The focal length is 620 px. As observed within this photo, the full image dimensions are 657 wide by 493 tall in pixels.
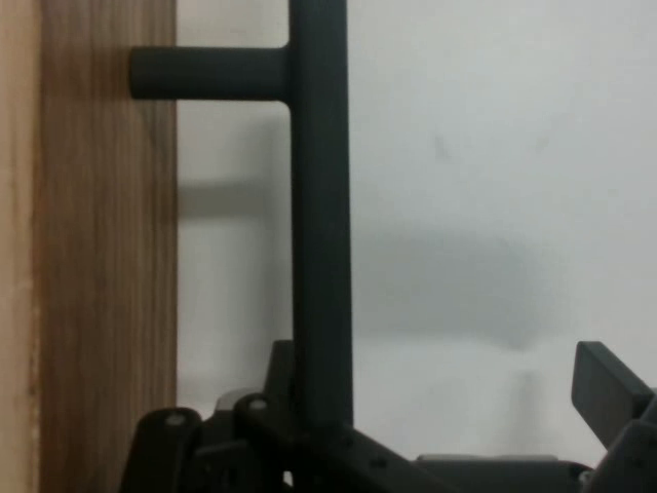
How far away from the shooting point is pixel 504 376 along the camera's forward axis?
0.764 feet

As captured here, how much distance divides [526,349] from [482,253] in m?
0.040

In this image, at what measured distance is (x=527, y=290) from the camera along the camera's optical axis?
23.2 centimetres

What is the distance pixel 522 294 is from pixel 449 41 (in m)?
0.097

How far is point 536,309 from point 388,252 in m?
0.059

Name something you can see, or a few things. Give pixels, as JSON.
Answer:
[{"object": "handle", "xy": [319, 226]}]

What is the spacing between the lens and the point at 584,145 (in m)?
0.230

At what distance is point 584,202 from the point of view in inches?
9.08

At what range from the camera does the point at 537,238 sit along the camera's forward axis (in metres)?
0.231

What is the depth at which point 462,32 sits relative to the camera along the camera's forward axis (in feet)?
0.751

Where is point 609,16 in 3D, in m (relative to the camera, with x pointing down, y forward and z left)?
(-0.084, 0.229, -0.102)

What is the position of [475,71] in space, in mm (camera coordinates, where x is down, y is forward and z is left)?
(-64, 229, -54)

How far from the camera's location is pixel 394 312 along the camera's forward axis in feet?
0.758

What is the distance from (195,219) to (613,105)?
158 mm

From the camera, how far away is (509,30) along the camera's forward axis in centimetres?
22.9
